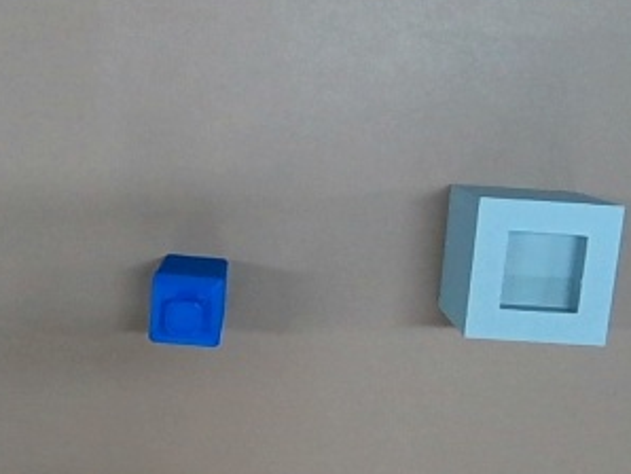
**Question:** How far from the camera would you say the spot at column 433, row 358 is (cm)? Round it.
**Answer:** Its depth is about 61cm.

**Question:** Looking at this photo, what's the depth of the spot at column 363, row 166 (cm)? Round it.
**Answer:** The depth is 58cm.

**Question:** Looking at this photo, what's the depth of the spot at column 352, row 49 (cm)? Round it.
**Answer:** Somewhere near 57cm.

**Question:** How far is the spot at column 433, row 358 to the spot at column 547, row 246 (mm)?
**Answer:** Somewhere around 132mm.

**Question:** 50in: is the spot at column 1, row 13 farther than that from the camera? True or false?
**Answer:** False

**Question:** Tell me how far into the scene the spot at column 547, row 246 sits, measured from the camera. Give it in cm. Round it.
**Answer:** Maybe 53cm.

